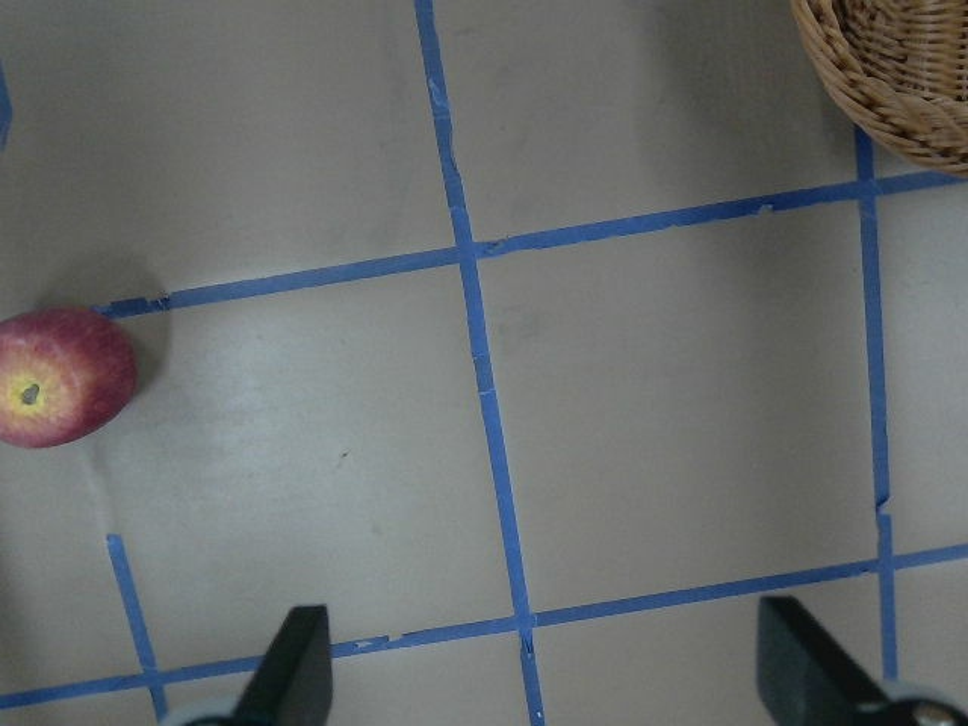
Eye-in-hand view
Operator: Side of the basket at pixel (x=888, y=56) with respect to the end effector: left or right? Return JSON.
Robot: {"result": "right"}
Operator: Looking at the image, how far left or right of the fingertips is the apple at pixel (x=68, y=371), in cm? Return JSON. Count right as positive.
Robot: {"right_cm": -22.6}
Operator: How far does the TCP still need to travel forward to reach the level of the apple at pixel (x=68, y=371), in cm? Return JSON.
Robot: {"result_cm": 20.3}
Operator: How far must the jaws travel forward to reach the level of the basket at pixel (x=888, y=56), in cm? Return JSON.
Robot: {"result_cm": 24.9}
